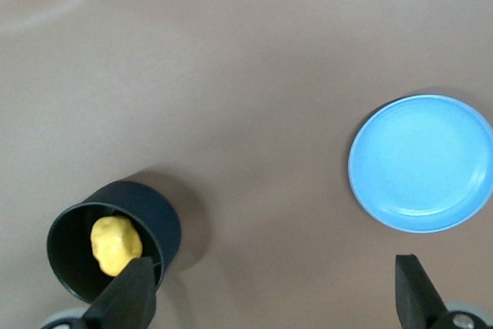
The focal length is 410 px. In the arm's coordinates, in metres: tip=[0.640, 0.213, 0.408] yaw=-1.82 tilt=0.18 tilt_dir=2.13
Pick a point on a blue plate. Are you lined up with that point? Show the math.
Blue plate: pixel (424, 159)
Going straight down, the gripper lands at: (328, 83)
Error right in the image ≈ 0.133 m
Error up in the image ≈ -0.104 m
Image right, in the arm's axes = (cos(yaw), sin(yaw)) = (cos(-1.82), sin(-1.82)) = (-0.247, -0.969)
Image up, in the arm's axes = (-sin(yaw), cos(yaw)) = (0.969, -0.247)
Move = error right · image right + error up · image up = 0.133 · (-0.247, -0.969) + (-0.104) · (0.969, -0.247) = (-0.134, -0.103) m
Goal = tip + move = (0.640, 0.213) + (-0.134, -0.103) = (0.506, 0.110) m
Distance to move = √((-0.134)² + (-0.103)²) = 0.169 m
Lined up (within 0.02 m)? 0.169 ≥ 0.02, so no
